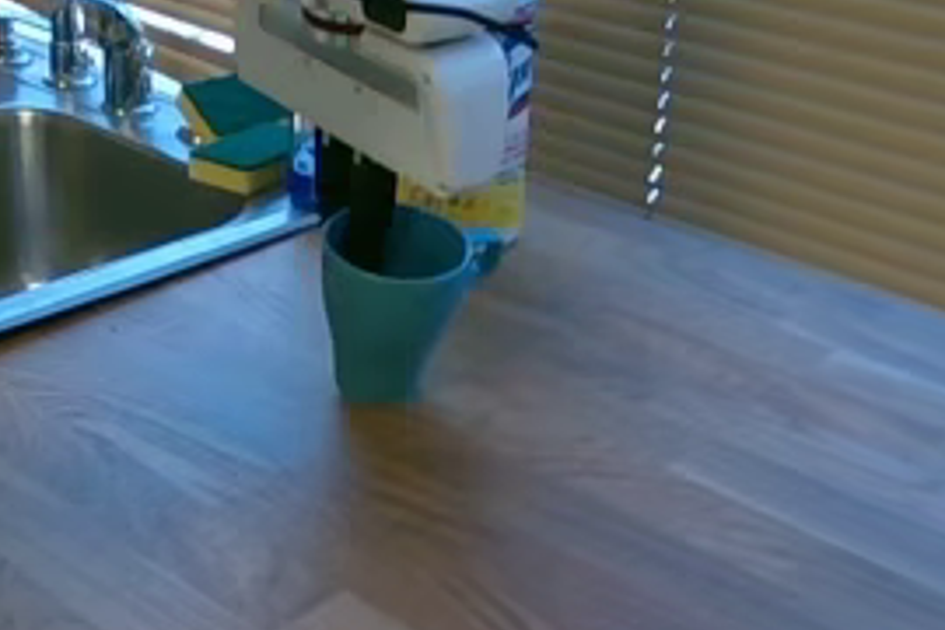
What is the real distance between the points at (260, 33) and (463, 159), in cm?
17.2
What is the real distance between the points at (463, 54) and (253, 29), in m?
0.170
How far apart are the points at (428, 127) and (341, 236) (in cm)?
12.6
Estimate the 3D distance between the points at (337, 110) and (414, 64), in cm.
8.8
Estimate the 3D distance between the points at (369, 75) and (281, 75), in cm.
8.0
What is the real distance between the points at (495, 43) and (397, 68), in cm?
5.1
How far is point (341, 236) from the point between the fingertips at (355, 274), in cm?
3.1
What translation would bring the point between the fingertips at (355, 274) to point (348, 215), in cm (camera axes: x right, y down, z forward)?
-0.4, -2.9, -3.6
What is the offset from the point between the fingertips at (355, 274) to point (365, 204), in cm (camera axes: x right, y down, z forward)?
0.6, -3.2, -5.0
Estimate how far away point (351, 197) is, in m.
0.764
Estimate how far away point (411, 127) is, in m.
0.686
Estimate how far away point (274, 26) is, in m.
0.760
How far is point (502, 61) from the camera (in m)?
0.663
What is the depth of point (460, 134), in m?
0.661
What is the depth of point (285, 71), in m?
0.762
